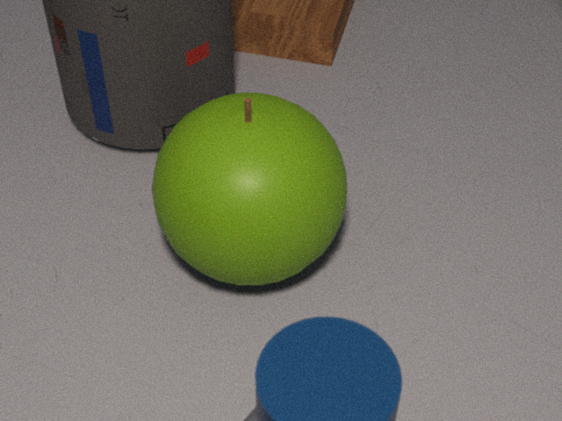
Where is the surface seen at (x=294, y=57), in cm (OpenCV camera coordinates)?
(0.7, -8.3, 47.7)

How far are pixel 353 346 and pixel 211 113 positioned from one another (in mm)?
173

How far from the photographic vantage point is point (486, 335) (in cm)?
35.4

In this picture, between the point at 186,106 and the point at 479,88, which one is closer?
the point at 186,106

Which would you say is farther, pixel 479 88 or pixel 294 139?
pixel 479 88

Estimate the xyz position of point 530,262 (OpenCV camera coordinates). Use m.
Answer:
(0.108, 0.023, 0.380)

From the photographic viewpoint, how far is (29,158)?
42.4cm

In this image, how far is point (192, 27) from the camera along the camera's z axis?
0.38m

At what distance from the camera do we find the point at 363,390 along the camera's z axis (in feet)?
0.58

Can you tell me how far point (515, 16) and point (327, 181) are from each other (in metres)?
0.23

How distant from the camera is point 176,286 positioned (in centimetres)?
37.0

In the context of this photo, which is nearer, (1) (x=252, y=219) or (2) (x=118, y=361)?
(1) (x=252, y=219)

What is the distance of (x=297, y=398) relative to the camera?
0.17m

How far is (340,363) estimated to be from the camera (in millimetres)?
181

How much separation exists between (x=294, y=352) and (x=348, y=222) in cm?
21.7

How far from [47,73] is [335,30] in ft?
0.51

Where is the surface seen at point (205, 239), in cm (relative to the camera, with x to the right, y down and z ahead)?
(-2.8, 1.1, 32.8)

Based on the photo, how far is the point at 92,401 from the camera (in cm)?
33.2

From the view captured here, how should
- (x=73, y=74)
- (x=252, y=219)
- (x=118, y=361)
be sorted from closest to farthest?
1. (x=252, y=219)
2. (x=118, y=361)
3. (x=73, y=74)

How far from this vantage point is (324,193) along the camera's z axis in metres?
0.33

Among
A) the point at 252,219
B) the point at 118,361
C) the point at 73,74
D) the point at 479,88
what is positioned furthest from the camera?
the point at 479,88

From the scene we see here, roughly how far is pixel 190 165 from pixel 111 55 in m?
0.08
